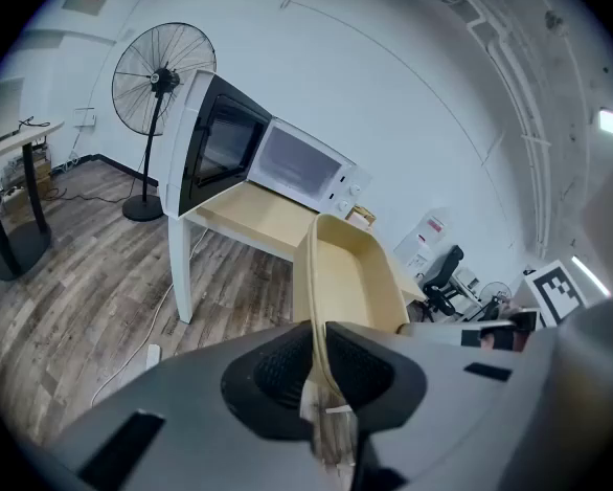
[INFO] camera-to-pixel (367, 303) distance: 18 cm.
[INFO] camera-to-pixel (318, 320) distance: 11 cm.
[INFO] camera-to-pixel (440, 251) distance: 182 cm.
